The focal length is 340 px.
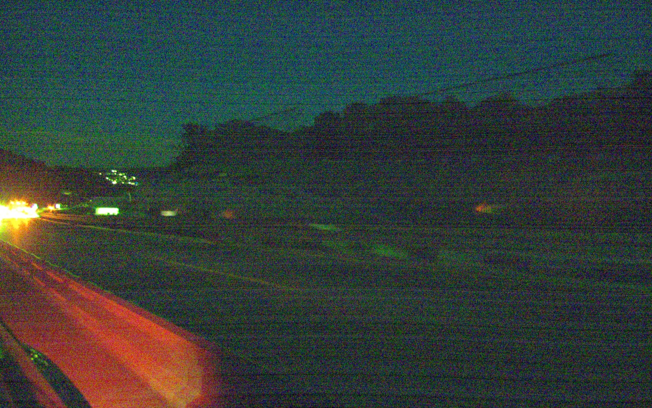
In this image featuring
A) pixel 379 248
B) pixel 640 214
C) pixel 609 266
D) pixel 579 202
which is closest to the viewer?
pixel 609 266

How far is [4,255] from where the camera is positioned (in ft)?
31.6

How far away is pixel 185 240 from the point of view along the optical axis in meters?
16.3

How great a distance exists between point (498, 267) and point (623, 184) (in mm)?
57868

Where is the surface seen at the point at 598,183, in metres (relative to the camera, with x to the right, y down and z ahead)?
(42.11, -2.88, 51.48)

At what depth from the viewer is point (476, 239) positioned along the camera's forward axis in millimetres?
7631

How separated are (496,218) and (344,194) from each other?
1351 inches

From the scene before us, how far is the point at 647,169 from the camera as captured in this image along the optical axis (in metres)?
49.1

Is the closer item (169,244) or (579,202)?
(169,244)

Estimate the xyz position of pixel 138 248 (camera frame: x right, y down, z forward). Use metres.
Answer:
(-7.16, 1.72, 13.29)

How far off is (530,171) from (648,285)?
69.1 meters

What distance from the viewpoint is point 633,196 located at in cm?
4673

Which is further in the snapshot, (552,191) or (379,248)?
(552,191)

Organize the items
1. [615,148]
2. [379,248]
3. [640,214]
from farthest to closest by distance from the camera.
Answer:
[615,148]
[640,214]
[379,248]

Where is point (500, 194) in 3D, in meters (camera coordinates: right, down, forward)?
(30.88, -1.38, 58.18)

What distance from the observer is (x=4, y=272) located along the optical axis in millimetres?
8112

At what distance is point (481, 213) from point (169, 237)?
168 ft

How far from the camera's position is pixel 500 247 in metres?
7.34

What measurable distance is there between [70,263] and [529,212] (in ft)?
191

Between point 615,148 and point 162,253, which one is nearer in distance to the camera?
point 162,253

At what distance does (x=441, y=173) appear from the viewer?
78.6 m

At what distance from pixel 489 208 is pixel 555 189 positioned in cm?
1043

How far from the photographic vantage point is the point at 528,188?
5722 centimetres
